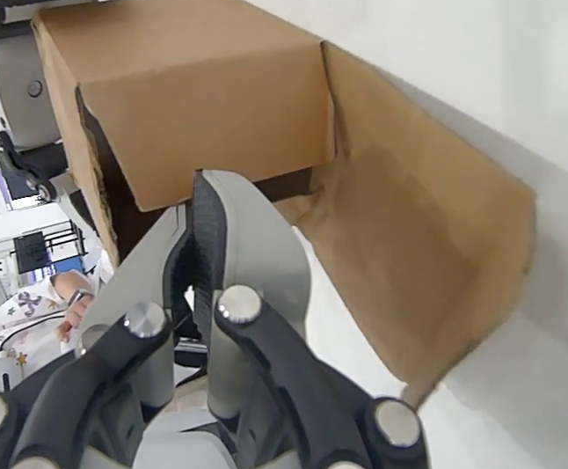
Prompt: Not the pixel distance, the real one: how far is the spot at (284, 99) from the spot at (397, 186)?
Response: About 4.3 cm.

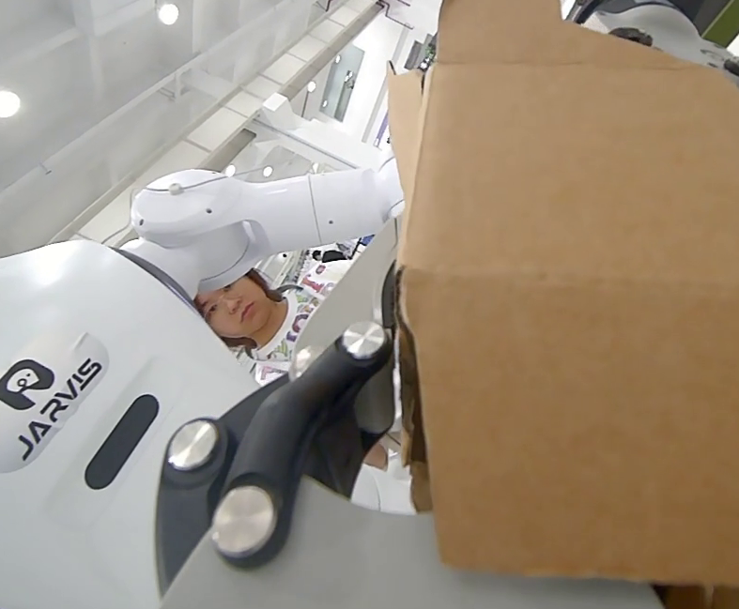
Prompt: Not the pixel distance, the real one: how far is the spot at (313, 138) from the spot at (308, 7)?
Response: About 224.9 cm.

